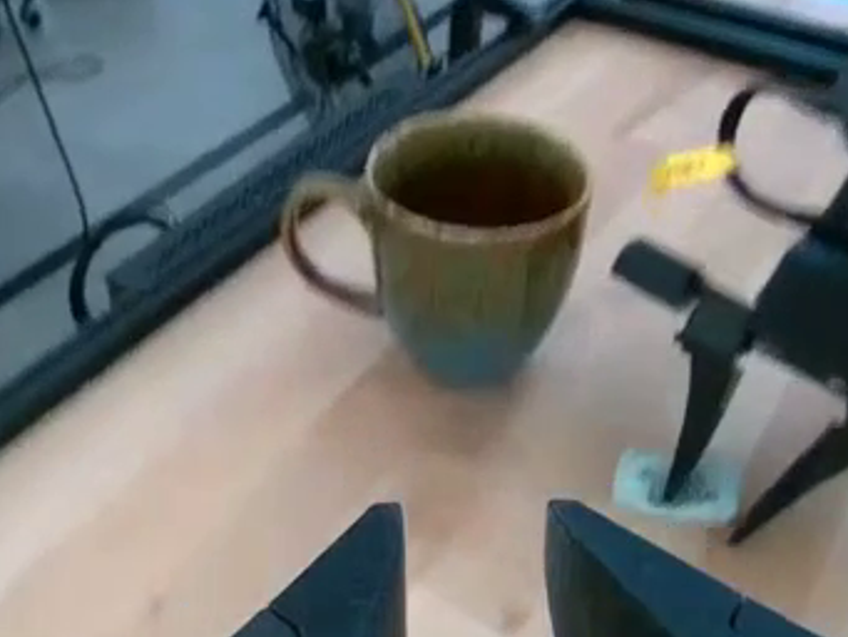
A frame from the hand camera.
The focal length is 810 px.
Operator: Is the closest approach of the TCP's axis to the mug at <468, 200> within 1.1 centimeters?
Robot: Nope
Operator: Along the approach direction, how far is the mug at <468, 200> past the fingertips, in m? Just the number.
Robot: 0.333
